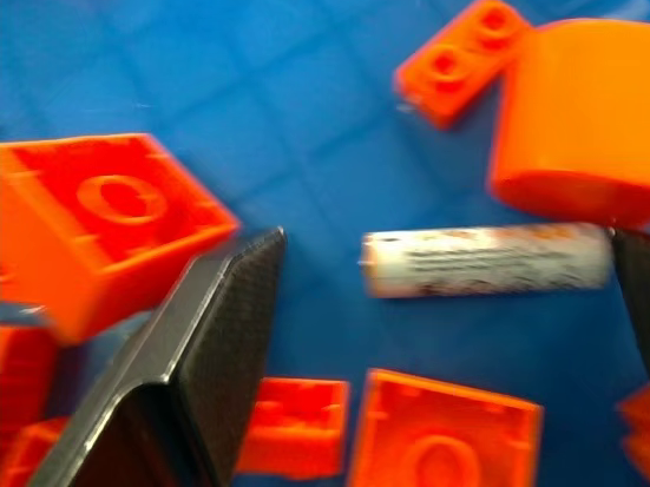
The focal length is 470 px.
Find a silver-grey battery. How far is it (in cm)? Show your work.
Pixel: (486, 261)
Edge pixels: (362, 266), (611, 254)
Size in pixels = √((611 − 362)² + (266 − 254)²) = 249 px
Real size ≈ 5.2 cm
Distance = focal length × real size / size in pixels = 470 × 5.2 / 249 = 9.8 cm
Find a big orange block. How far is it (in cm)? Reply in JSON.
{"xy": [608, 116], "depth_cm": 8.2}
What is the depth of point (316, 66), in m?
0.119
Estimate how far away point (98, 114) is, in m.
0.119
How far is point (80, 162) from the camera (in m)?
0.094
